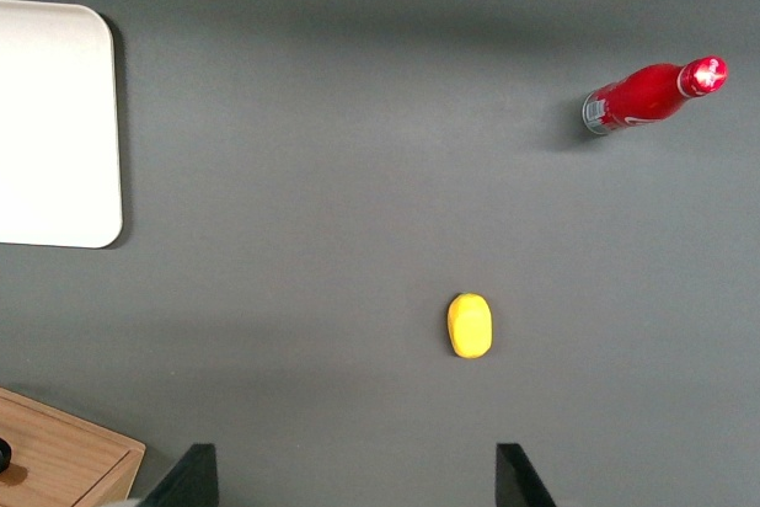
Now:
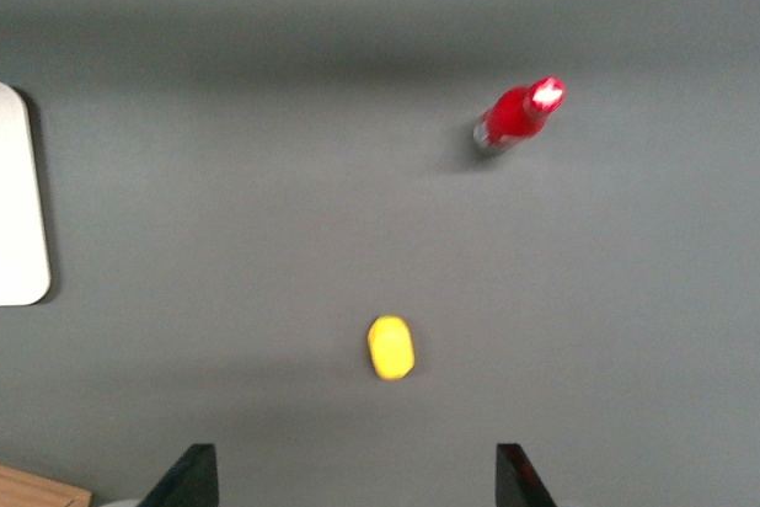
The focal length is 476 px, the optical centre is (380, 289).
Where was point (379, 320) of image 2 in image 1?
[462, 297]
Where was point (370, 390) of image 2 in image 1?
[442, 367]
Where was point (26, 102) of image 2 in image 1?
[112, 31]
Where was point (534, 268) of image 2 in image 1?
[623, 258]
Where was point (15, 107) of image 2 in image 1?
[101, 35]
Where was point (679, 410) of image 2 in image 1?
[748, 415]
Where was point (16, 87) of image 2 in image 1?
[103, 14]
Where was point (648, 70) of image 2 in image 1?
out of view
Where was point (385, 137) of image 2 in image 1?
[489, 105]
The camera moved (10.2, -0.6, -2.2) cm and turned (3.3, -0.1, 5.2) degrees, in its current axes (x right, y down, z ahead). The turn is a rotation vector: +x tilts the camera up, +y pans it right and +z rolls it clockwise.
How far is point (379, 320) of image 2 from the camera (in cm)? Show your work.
Same point in image 1: (462, 297)
Lens distortion: small
Without the rotation = (462, 297) rotated by (-3.3, 0.1, -5.2) degrees = (465, 317)
Shift in x = 465 − 379 = 86 px
Pixels from centre = 465 − 380 = 85 px
Depth = (focal length × move right − pixels from centre × move ahead) / shift = (476 × 10.2 − 85 × (-2.2)) / 86 = (4855.2 − (-187)) / 86 = 5042.2 / 86 = 58.6 cm
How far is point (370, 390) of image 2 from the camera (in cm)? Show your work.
Same point in image 1: (442, 367)
Lens distortion: small
Without the rotation = (442, 367) rotated by (-3.3, 0.1, -5.2) degrees = (452, 389)
Shift in x = 452 − 370 = 82 px
Pixels from centre = 452 − 380 = 72 px
Depth = (focal length × move right − pixels from centre × move ahead) / shift = (476 × 10.2 − 72 × (-2.2)) / 82 = (4855.2 − (-158.4)) / 82 = 5013.6 / 82 = 61.1 cm
